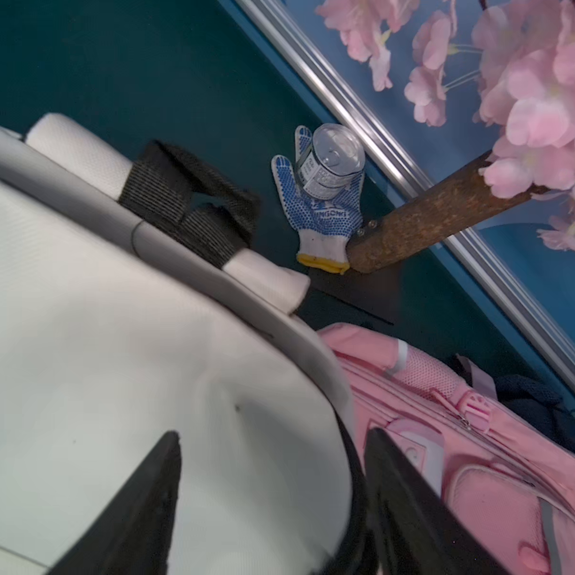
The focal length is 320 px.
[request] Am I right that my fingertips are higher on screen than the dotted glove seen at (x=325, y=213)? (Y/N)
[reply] N.
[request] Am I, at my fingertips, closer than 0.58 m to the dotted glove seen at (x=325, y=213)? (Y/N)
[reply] Y
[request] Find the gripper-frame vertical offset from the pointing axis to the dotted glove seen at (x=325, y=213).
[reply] The up/down offset of the dotted glove seen at (x=325, y=213) from the tool axis, in gripper coordinates, is 1.6 in down.
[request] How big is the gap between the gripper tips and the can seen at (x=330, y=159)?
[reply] From the fingertips, the distance to the can seen at (x=330, y=159) comes to 15.6 in.
